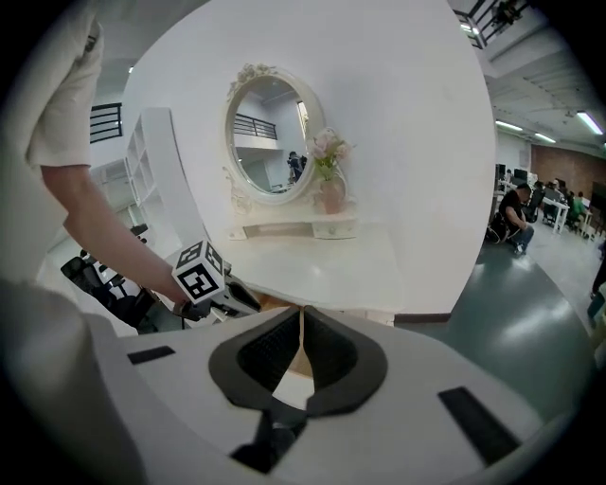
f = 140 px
Is the point at (361, 166) or the point at (192, 154) the nearer one? Return JSON. Answer: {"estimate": "point at (361, 166)"}
Distance from camera to the point at (424, 151): does it exceed 90 centimeters? Return JSON. Answer: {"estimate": false}
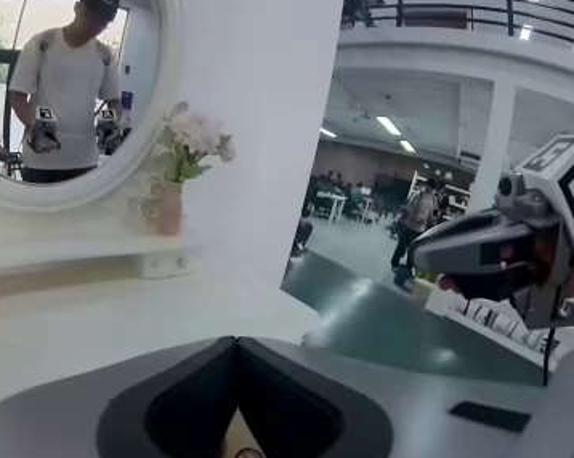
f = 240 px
Is the point at (167, 108) or the point at (90, 172) the nearer one? Return JSON. Answer: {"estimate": "point at (90, 172)"}
Distance from camera to the point at (307, 28): does it exceed 170 centimeters? Return JSON. Answer: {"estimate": false}
